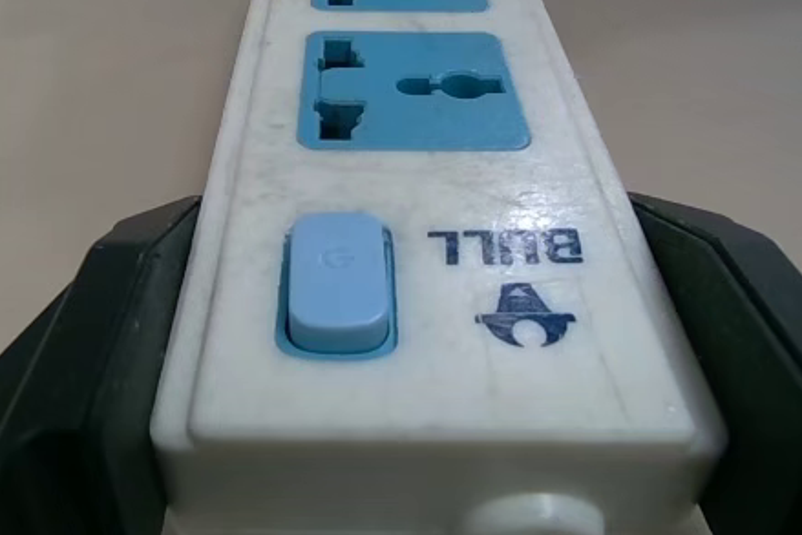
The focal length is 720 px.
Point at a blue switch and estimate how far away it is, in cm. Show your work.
Location: (342, 307)
Opposite edges: (287, 284), (391, 284)
Size in the image = 391 - 287 = 104 px
Physical size ≈ 1.1 cm
Depth = focal length × physical size / size in the image = 720 × 1.1 / 104 = 7.6 cm
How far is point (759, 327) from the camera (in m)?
0.06
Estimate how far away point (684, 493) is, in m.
0.07
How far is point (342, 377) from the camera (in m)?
0.07
